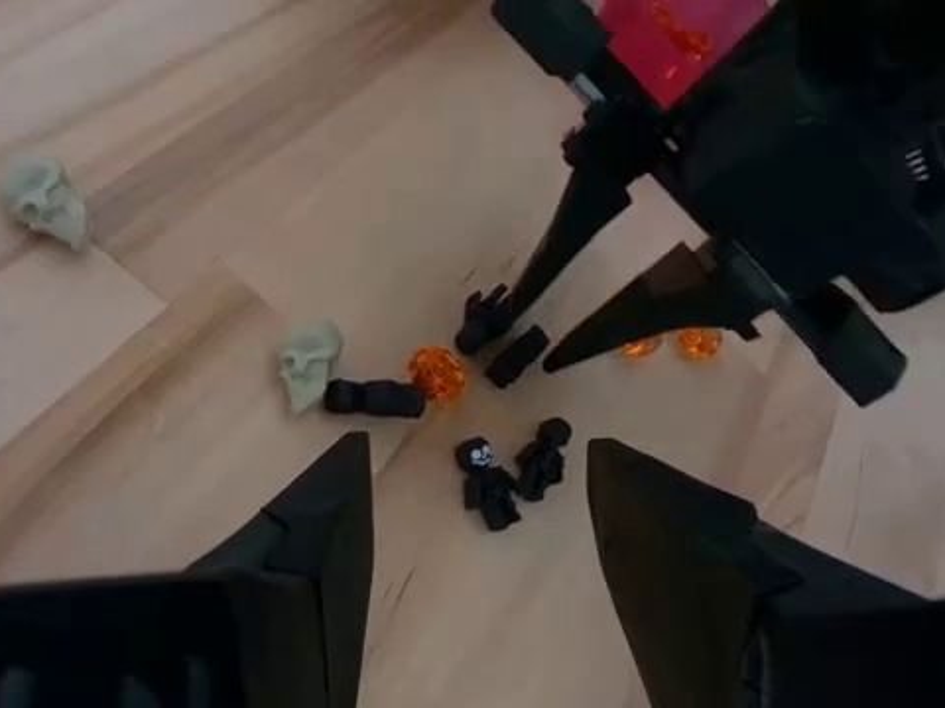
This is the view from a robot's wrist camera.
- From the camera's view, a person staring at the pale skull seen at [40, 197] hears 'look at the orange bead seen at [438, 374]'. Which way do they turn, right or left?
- right
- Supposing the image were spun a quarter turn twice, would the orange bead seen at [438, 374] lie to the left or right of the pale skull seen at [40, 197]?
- left
